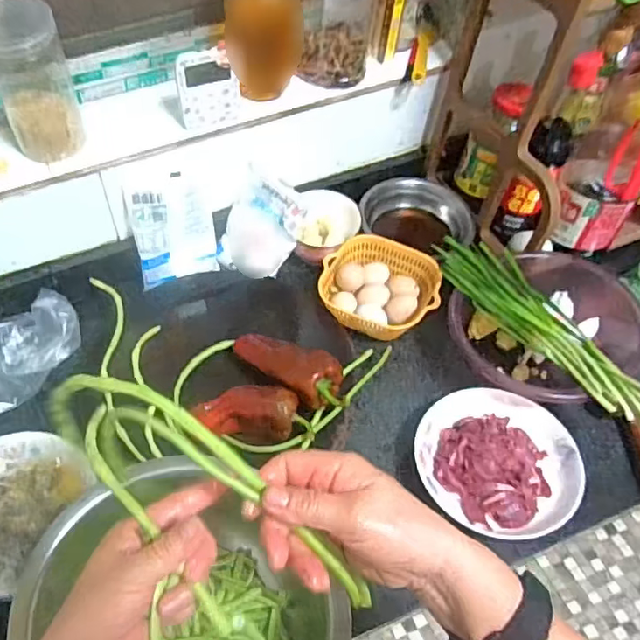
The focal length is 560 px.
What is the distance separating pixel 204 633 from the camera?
0.501 metres

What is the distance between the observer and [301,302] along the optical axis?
0.856 metres

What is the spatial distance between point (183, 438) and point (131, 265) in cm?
50.5

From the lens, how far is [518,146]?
2.535 ft

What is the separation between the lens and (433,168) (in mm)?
924

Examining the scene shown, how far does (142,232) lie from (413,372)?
0.404 meters

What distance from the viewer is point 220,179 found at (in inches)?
30.82

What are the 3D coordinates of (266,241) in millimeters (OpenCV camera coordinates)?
(-84, -103, 815)

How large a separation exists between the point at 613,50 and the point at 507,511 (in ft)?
1.858

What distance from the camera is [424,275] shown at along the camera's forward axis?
0.808m

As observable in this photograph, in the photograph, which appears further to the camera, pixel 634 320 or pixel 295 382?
pixel 634 320

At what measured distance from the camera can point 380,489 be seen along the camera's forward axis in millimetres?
334

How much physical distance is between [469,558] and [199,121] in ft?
1.944

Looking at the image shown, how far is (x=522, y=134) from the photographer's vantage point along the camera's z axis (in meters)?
0.765

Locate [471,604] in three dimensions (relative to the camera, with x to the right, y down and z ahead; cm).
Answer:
(9.0, 17.4, 32.7)

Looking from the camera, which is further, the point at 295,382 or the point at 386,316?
the point at 386,316

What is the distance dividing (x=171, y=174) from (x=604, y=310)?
57.6 cm

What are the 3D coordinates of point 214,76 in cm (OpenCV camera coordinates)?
(-13.2, -27.7, 70.0)

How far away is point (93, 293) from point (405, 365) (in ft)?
1.448

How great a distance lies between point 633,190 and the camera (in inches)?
30.76
